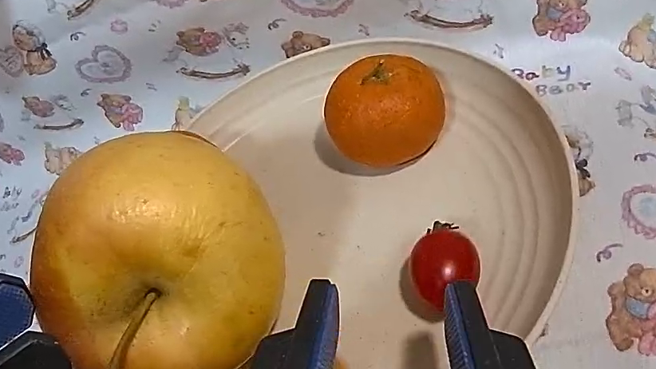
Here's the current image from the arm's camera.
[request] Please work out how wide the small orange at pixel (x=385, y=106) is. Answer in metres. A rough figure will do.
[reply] 0.05 metres
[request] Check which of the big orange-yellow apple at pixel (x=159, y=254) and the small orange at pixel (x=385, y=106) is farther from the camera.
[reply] the small orange
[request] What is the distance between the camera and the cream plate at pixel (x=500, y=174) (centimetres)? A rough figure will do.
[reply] 19 centimetres
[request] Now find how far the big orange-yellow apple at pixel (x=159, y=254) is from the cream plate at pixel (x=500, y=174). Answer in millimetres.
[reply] 127 millimetres
